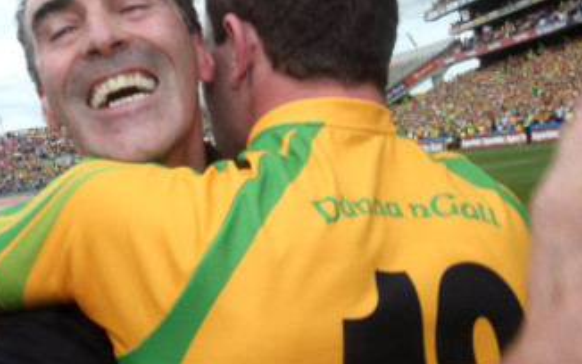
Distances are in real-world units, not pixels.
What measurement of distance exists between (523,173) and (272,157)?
17603 millimetres

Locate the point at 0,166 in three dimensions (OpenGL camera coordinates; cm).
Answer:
(-2851, 153, -6396)

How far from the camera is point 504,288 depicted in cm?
124

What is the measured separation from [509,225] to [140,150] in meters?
0.81

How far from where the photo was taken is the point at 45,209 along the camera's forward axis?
1074 millimetres

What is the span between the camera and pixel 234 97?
1.72 metres

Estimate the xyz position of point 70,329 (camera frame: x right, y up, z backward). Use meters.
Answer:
(-0.37, -0.25, -1.09)

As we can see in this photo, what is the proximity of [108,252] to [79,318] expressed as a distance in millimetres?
167

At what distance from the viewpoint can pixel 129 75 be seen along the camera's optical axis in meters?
1.61

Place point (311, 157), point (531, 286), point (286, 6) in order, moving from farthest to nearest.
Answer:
1. point (286, 6)
2. point (311, 157)
3. point (531, 286)

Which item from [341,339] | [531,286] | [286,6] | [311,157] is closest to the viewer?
[531,286]

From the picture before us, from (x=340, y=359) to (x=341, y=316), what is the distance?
7cm

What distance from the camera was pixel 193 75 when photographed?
173 cm

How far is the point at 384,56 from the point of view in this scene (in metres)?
1.63

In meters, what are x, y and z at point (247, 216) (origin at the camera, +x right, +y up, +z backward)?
(-0.07, -0.06, -1.10)

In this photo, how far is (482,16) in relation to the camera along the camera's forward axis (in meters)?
53.3

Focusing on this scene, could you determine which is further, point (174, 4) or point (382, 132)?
point (174, 4)

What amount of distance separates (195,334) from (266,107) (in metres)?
0.69

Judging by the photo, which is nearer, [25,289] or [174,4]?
[25,289]

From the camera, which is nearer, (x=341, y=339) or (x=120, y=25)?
(x=341, y=339)

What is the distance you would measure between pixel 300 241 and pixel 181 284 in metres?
0.20

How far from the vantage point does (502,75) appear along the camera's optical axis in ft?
154

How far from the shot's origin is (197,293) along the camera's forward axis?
40.3 inches
